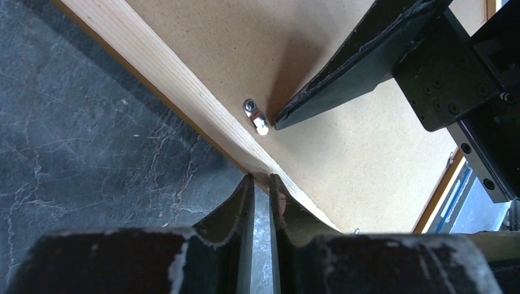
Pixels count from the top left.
Does the hand's line of travel pass the small metal clip at pixel <255, 114> at a distance of 1 centimetre or less?
=> no
How far past the fingertips, in the pointing direction, is the small metal clip at pixel <255, 114> in cm?
=> 2.4
